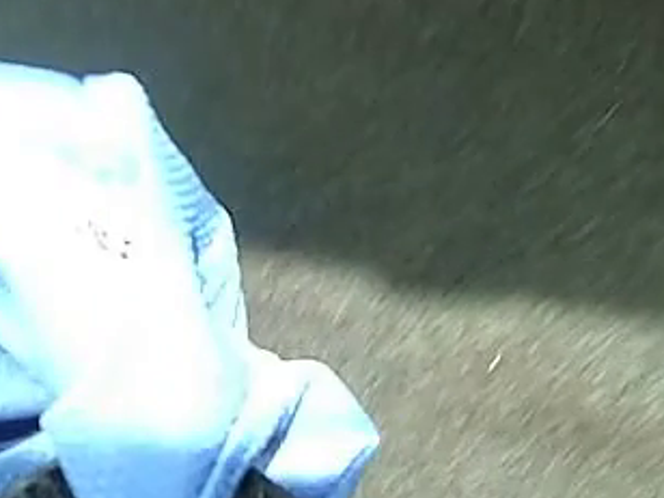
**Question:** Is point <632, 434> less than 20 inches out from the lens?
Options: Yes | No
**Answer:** Yes

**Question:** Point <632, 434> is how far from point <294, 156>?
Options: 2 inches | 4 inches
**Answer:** 4 inches

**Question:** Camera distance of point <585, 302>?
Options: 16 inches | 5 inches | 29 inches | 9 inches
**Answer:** 9 inches

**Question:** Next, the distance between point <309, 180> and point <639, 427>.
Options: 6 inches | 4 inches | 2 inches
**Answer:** 4 inches

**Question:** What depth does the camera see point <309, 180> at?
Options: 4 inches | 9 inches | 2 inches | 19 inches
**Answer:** 9 inches

